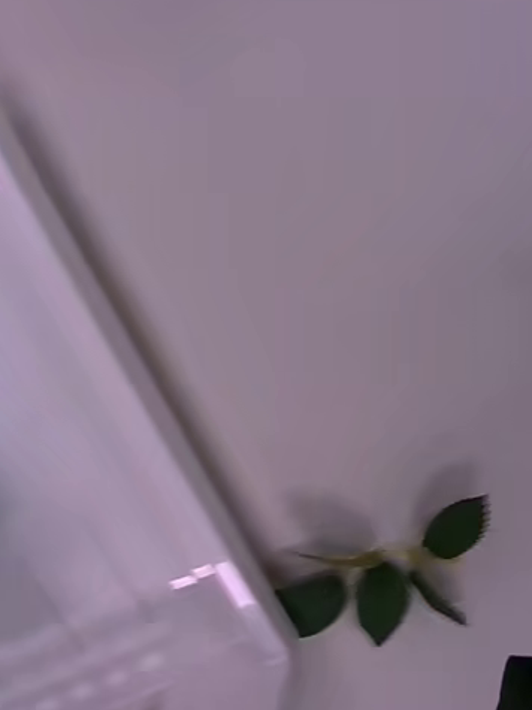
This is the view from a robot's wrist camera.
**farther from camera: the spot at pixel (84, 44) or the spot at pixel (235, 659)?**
The spot at pixel (235, 659)

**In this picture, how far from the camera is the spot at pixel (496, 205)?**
11.7 inches

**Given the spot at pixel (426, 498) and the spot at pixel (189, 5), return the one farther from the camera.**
The spot at pixel (426, 498)

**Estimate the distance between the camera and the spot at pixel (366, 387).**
12.5 inches

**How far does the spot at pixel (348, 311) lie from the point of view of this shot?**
12.2 inches

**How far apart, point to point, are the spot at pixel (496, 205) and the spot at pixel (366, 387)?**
4.4 inches

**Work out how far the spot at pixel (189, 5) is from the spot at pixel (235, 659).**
13.8 inches

